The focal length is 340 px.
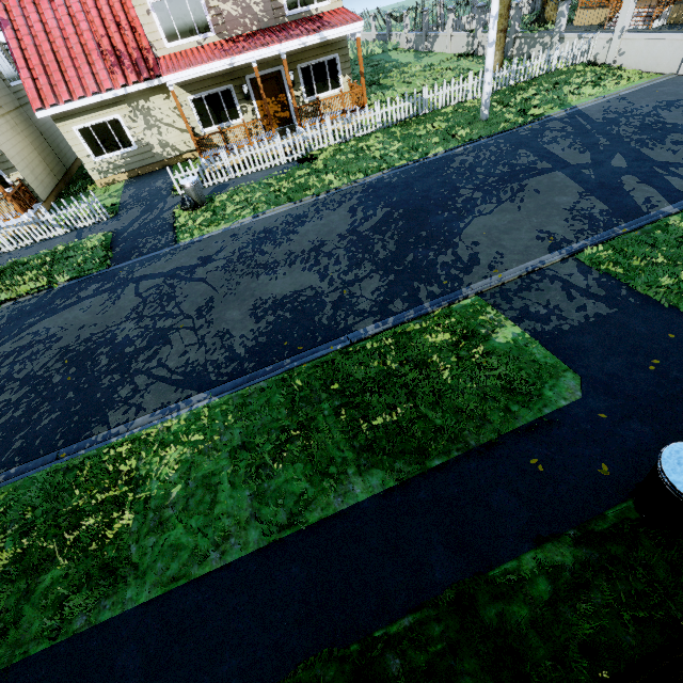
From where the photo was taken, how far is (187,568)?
4277 mm

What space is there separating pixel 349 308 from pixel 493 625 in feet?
17.8

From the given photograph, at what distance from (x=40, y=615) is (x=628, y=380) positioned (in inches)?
330

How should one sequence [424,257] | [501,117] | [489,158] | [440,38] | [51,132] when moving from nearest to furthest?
[424,257]
[489,158]
[501,117]
[51,132]
[440,38]

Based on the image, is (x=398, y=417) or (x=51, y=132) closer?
(x=398, y=417)

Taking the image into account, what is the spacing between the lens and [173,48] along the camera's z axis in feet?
44.3

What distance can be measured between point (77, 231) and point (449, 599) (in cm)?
1642

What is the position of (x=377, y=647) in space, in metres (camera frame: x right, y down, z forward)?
(0.35, 2.99, 3.34)

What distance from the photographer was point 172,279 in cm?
956

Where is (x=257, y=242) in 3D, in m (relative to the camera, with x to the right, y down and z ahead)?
(-2.48, -2.93, 10.12)

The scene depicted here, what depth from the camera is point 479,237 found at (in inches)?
325

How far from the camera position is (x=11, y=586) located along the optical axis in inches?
178

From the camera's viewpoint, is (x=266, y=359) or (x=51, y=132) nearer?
(x=266, y=359)

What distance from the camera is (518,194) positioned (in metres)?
9.30

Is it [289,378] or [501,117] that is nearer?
[289,378]

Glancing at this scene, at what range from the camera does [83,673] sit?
3729 millimetres

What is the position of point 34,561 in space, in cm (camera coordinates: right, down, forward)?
(-416, 298, 462)

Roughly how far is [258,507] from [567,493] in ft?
12.8

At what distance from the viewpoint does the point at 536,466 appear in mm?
4344

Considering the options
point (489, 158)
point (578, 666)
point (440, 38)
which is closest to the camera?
point (578, 666)

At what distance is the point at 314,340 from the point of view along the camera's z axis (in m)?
6.86

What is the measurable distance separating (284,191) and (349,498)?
11.0 metres

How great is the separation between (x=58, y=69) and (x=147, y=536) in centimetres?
1843
